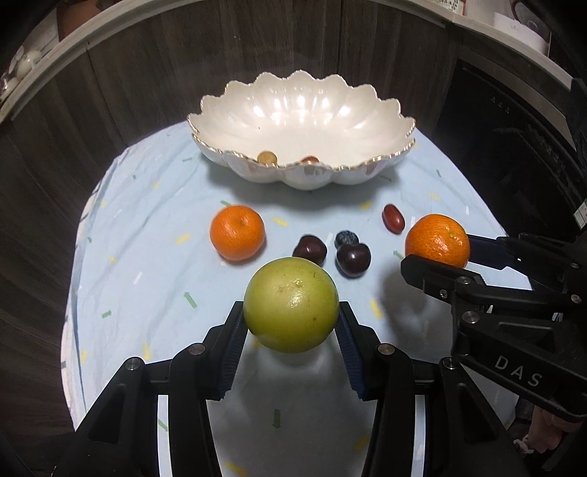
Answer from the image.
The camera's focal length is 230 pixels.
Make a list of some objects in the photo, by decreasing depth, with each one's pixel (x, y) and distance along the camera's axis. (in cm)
- white scalloped bowl: [300, 130]; 30.3 cm
- blueberry: [347, 237]; 19.3 cm

